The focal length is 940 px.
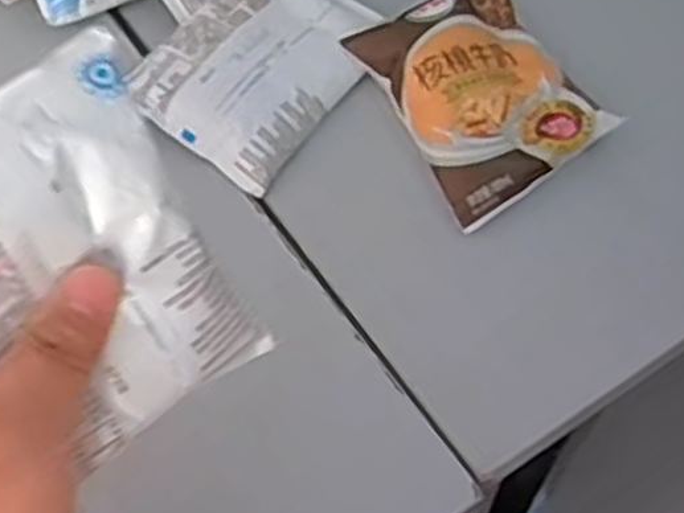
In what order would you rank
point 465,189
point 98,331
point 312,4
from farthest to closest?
point 312,4 > point 465,189 > point 98,331

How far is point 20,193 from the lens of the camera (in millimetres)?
265

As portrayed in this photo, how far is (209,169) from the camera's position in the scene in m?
0.481

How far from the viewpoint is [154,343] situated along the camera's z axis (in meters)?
0.300

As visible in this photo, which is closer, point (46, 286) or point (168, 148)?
point (46, 286)

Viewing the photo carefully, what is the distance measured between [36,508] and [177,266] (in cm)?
8.7

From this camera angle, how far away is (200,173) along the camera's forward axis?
479mm

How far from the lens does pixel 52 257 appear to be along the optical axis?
0.915 ft

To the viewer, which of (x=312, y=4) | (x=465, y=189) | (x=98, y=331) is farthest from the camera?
(x=312, y=4)

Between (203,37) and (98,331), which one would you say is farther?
(203,37)

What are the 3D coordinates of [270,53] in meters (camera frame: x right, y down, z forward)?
(-0.038, -0.106, 0.495)

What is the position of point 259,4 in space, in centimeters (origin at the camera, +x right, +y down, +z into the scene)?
(-4.5, -13.6, 51.2)

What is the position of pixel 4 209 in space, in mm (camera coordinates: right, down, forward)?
(-95, -13, 263)

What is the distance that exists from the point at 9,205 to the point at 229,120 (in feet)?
0.741

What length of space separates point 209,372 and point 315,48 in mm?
241

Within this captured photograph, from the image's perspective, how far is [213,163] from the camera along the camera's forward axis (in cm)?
48.2

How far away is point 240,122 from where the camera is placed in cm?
47.9

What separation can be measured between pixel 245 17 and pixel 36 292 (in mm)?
270

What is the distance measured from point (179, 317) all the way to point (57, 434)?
0.057m

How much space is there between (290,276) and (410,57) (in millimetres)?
129

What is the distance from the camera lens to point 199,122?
1.583 feet

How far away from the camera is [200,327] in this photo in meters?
0.309

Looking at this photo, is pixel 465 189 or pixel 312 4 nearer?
pixel 465 189
